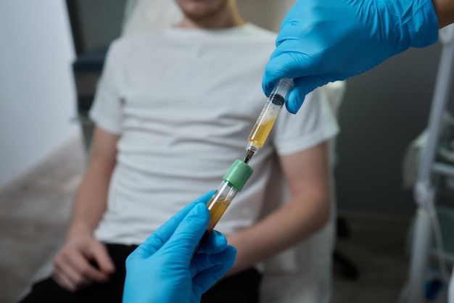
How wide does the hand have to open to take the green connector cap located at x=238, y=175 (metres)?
0.018 metres

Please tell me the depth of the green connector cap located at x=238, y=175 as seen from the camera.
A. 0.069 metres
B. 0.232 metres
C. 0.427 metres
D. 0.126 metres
C

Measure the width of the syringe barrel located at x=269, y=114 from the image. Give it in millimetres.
12 millimetres

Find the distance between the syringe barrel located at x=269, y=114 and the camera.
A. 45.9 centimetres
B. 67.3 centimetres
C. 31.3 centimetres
A

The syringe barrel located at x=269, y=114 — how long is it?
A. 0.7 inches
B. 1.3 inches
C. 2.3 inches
C

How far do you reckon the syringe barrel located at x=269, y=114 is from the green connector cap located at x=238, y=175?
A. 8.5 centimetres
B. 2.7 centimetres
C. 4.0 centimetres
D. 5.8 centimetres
D

